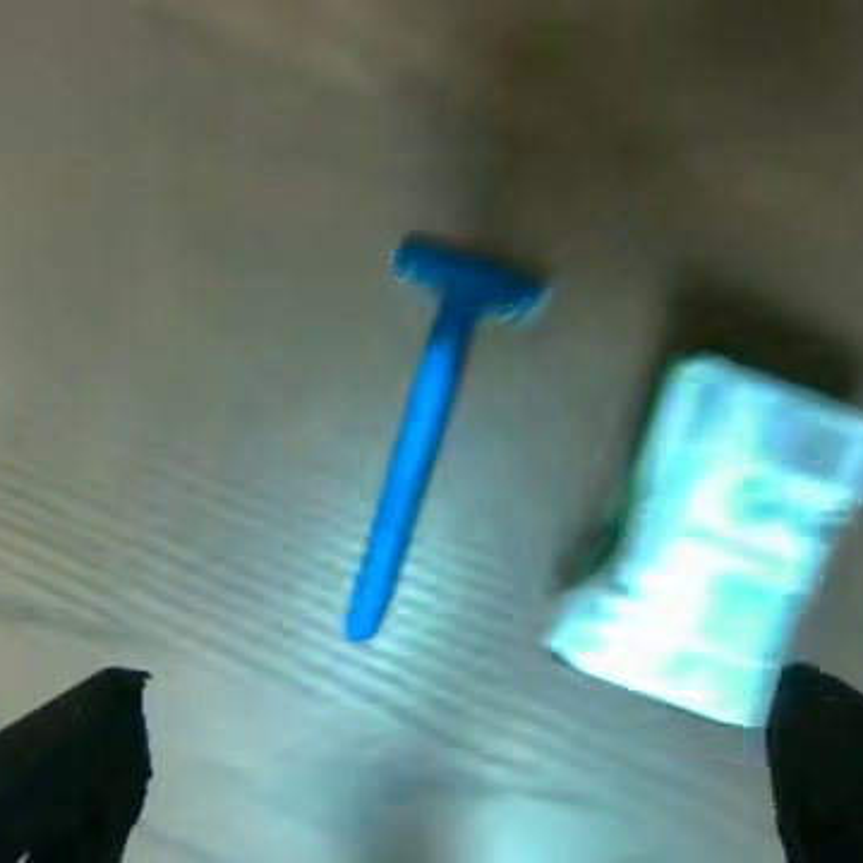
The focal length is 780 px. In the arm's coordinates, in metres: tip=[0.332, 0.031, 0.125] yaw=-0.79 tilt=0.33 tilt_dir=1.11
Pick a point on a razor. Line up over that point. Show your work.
Razor: at (437, 432)
Spot straight below the gripper: (485, 481)
Offset right in the image ≈ -0.014 m
Offset up in the image ≈ 0.014 m
Image right, in the arm's axes = (cos(yaw), sin(yaw)) = (cos(-0.79), sin(-0.79)) = (0.704, -0.710)
Image up, in the arm's axes = (-sin(yaw), cos(yaw)) = (0.710, 0.704)
Move = offset right × image right + offset up × image up = -0.014 × (0.704, -0.710) + 0.014 × (0.710, 0.704) = (0.000, 0.020) m
New position = tip + move = (0.332, 0.031) + (0.000, 0.020) = (0.332, 0.051) m
Distance to move = √(0.000² + 0.020²) = 0.02000 m
Already lined up (within 0.02 m)? 0.02000 ≥ 0.02, so no
